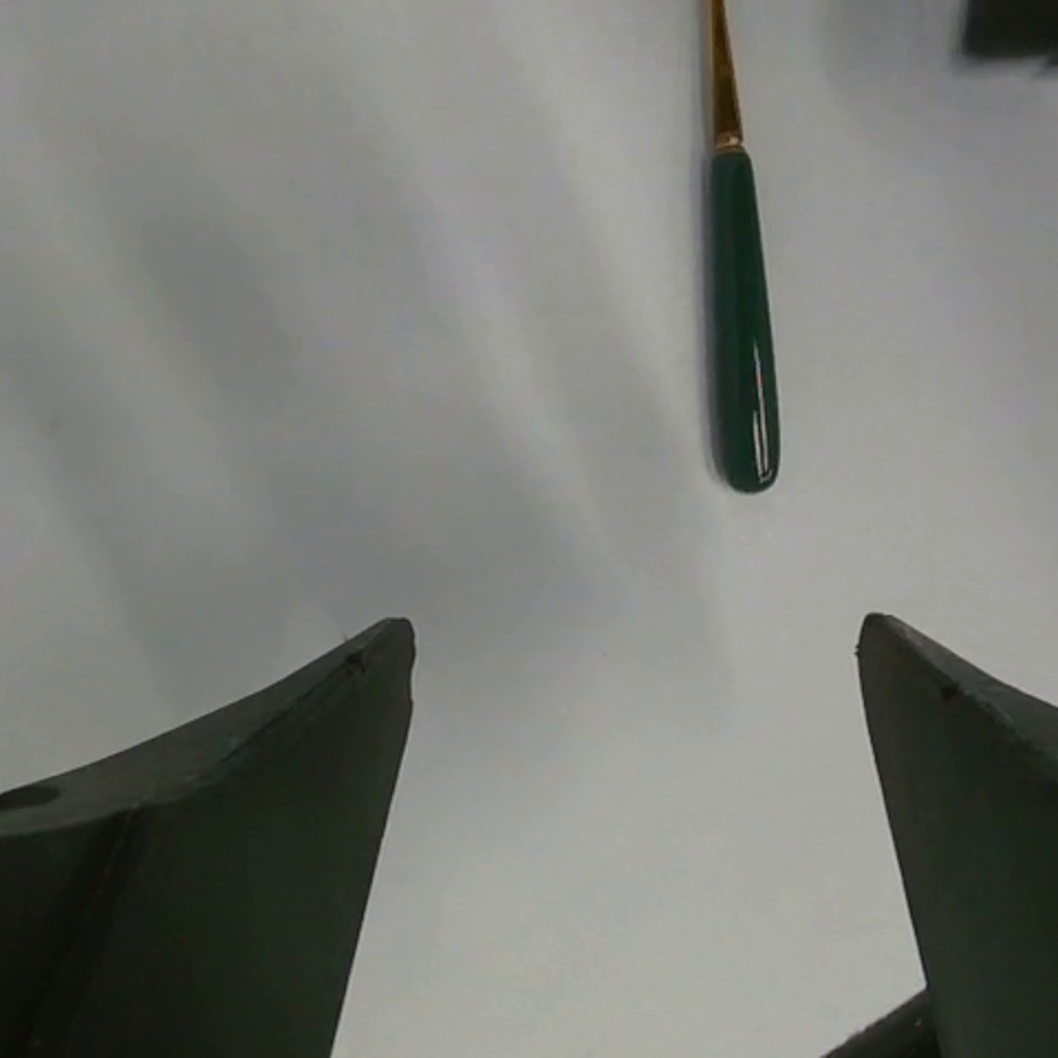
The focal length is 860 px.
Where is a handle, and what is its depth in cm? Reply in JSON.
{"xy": [746, 331], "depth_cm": 21.2}
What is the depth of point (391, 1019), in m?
0.221
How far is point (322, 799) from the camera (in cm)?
10.8
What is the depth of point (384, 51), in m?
0.189
